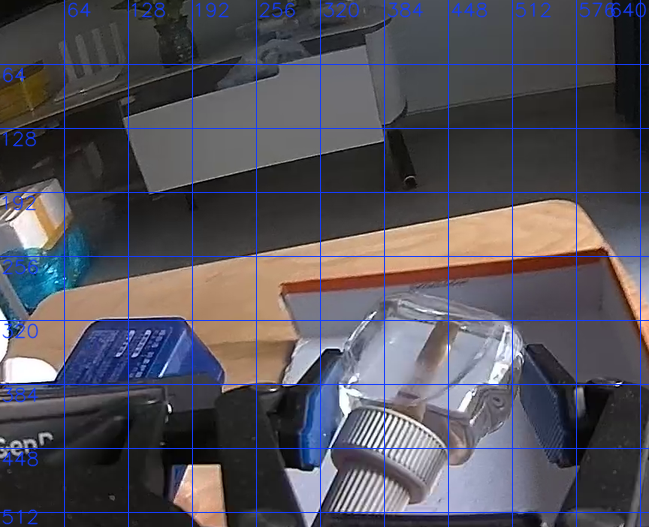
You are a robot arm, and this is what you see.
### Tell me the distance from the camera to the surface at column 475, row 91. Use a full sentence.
Along the camera's viewing axis, the surface at column 475, row 91 is 161 centimeters out.

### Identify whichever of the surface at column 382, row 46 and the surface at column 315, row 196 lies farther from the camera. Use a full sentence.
Ranking the surface at column 382, row 46 and the surface at column 315, row 196 by depth, the farther comes out as the surface at column 315, row 196.

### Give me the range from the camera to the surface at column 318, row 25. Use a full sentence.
The camera is separated from the surface at column 318, row 25 by 133 centimeters.

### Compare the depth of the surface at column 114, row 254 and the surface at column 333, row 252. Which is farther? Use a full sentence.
Given the surface at column 114, row 254 and the surface at column 333, row 252, the farther one from the lens is the surface at column 114, row 254.

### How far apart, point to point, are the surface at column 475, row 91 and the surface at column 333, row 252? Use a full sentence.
The segment joining the surface at column 475, row 91 and the surface at column 333, row 252 has a length of 129 centimeters.

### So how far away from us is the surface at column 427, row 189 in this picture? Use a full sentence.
The distance from the camera to the surface at column 427, row 189 comes out to 140 centimeters.

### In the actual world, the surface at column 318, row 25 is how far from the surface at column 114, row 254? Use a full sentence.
The 3D distance between the surface at column 318, row 25 and the surface at column 114, row 254 comes to 84 centimeters.

